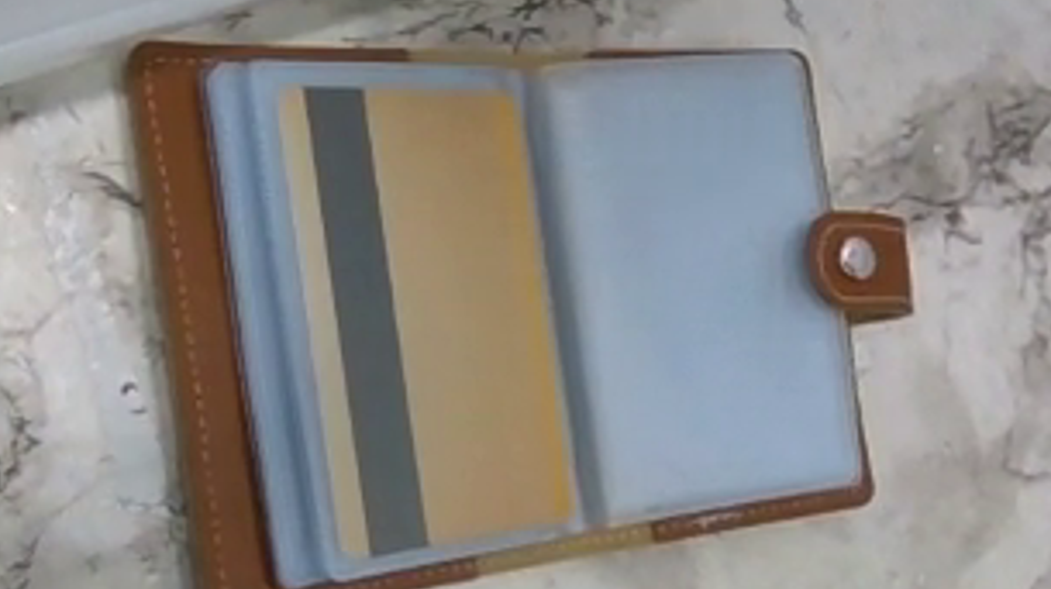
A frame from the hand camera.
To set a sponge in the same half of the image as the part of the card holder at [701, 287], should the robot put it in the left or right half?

right

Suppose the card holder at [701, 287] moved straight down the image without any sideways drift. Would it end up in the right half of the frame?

yes

